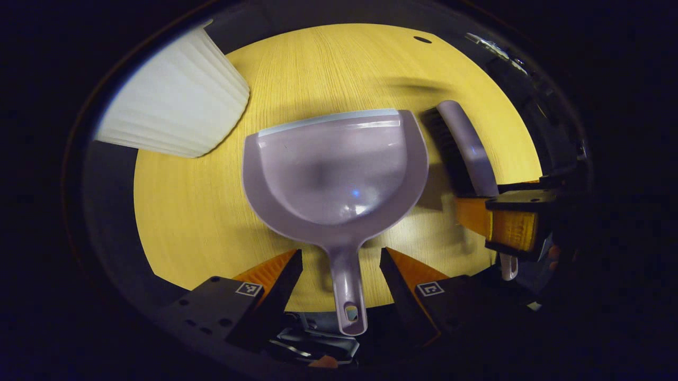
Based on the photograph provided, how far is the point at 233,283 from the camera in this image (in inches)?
2.79

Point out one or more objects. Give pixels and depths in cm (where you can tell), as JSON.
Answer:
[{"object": "table", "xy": [185, 212]}, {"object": "broom", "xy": [465, 148]}, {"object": "ribbed white bin", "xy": [170, 106]}, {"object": "dustpan", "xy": [336, 170], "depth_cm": 16.3}]

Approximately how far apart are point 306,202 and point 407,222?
0.109 m

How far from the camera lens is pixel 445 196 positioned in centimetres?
16.7

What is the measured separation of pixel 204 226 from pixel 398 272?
0.833ft

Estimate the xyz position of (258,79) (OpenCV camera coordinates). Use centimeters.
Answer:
(-12.1, -19.9, 18.3)

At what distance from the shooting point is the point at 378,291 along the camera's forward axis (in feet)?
0.561

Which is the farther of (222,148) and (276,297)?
(222,148)

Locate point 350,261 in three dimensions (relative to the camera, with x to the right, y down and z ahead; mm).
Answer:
(10, 61, 122)

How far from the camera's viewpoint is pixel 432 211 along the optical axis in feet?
0.555

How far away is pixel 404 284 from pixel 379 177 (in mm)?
111

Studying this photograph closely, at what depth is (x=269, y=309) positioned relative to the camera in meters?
0.068

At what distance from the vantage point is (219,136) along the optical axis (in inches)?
6.53

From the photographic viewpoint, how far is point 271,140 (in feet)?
0.539

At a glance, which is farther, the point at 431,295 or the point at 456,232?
the point at 456,232

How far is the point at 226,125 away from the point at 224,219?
13.7 cm

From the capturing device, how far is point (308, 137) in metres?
0.162

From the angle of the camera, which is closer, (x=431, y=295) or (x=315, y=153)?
(x=431, y=295)
